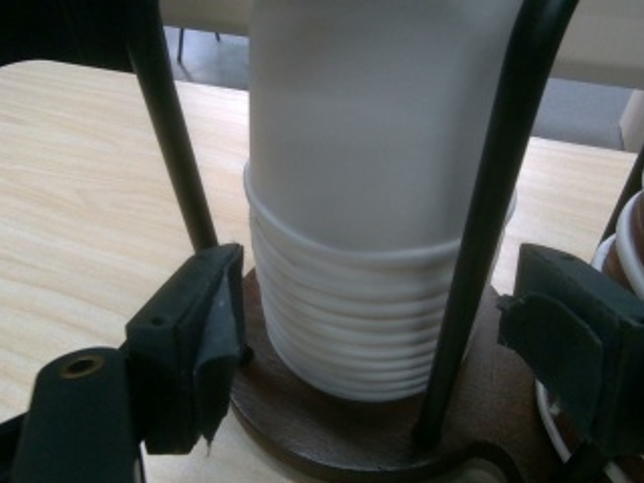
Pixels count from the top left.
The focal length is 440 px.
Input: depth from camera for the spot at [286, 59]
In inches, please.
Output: around 3.3 in
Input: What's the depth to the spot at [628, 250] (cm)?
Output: around 8.5 cm
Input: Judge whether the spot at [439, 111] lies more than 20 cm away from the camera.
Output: nope
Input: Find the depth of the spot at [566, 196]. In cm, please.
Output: around 24.7 cm
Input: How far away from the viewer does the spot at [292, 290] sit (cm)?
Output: around 11.5 cm
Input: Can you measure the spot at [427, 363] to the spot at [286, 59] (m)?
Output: around 0.089 m
